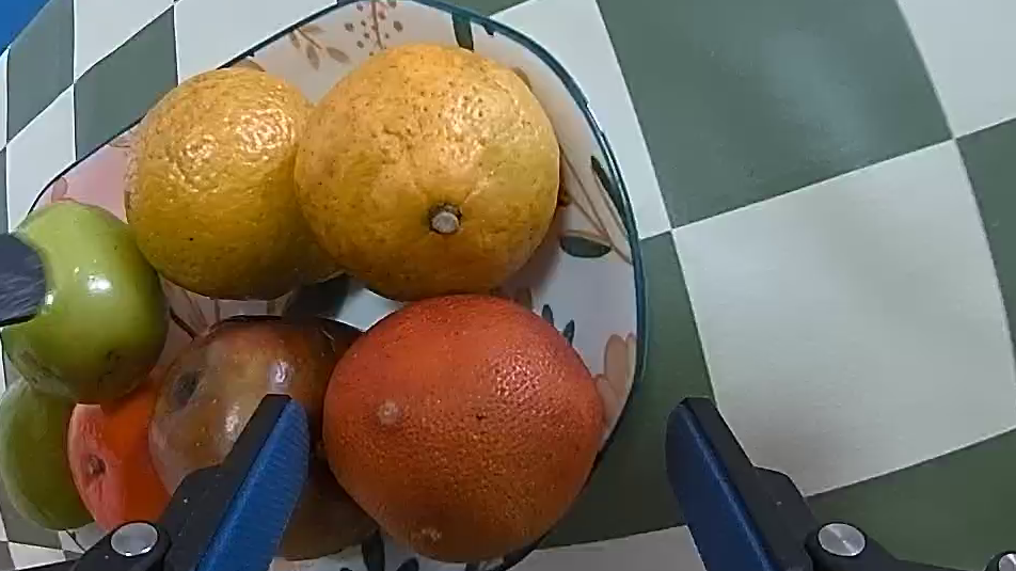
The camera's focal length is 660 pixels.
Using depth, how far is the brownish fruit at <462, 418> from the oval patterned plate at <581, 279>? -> ~5.6 centimeters.
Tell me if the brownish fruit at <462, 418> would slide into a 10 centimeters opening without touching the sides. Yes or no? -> Yes.
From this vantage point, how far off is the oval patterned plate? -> ~15.2 centimeters.
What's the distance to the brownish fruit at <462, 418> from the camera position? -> ~10.6 centimeters.
